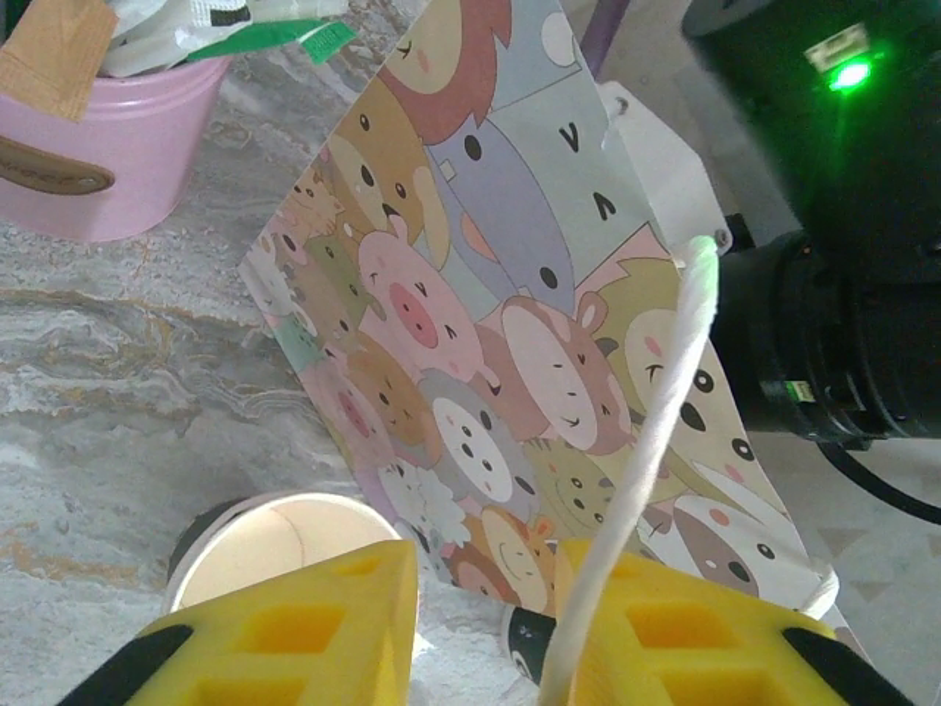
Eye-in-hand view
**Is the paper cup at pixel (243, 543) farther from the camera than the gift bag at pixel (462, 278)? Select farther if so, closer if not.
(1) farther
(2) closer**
(1)

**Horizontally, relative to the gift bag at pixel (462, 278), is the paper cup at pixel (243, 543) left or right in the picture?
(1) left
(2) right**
(1)

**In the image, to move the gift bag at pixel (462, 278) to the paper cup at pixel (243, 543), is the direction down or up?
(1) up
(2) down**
(2)

